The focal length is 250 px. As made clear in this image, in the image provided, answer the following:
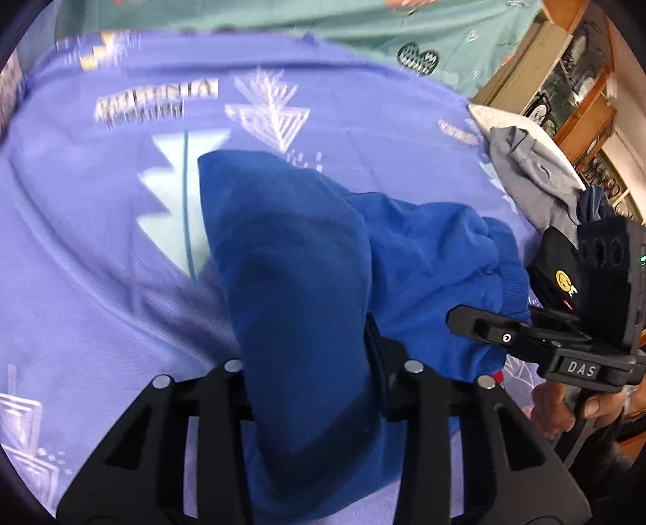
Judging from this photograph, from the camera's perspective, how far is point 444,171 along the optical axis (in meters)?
0.356

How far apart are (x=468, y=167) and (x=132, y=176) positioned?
54.5cm

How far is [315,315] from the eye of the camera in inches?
3.26

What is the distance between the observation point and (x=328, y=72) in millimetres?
347

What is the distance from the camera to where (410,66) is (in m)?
0.527

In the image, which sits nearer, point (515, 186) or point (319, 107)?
point (319, 107)

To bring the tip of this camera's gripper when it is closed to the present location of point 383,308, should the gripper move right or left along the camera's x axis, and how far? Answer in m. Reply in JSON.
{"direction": "right", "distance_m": 0.032}

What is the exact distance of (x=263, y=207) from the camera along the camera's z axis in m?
0.107

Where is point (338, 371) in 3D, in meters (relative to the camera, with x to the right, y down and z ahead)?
(0.005, 0.038, 0.076)

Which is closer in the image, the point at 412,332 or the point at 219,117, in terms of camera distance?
the point at 412,332

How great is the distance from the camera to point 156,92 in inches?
7.95

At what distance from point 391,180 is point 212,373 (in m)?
0.279

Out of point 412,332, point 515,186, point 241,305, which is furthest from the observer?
point 515,186

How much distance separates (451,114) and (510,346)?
0.619 metres

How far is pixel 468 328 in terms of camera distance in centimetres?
12.7

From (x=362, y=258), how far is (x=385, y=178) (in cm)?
20.8

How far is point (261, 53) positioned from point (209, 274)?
1.236 feet

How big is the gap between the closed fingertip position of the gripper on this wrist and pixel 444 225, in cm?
9.5

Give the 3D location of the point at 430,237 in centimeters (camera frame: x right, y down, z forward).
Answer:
(6.5, -1.2, 14.0)

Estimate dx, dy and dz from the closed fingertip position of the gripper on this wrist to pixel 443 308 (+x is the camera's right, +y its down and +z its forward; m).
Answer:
(0.072, -0.004, 0.001)

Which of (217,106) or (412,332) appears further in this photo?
(217,106)

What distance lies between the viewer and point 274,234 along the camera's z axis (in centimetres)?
9.9

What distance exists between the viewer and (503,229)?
0.146 metres

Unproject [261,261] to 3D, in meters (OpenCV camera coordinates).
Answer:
(-0.023, 0.002, 0.093)

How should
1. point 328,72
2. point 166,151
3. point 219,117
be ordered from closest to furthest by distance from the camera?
point 166,151, point 219,117, point 328,72

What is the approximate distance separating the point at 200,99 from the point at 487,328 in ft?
1.145

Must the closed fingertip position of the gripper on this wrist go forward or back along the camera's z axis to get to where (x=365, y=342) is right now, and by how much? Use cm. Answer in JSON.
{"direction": "back", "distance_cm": 3.4}
